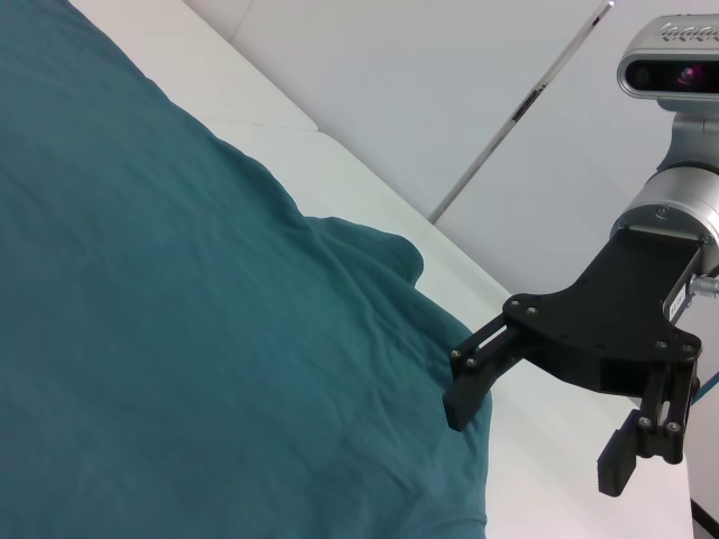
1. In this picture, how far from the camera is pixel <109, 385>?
31.2 centimetres.
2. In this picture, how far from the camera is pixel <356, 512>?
34.7 centimetres.
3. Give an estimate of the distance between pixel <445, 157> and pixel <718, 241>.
52.4 centimetres.
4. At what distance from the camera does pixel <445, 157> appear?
84.8 centimetres.
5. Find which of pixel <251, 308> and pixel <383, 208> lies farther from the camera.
Pixel <383, 208>.
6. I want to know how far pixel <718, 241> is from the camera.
34.4 centimetres.
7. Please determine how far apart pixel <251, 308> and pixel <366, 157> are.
49.4 centimetres.
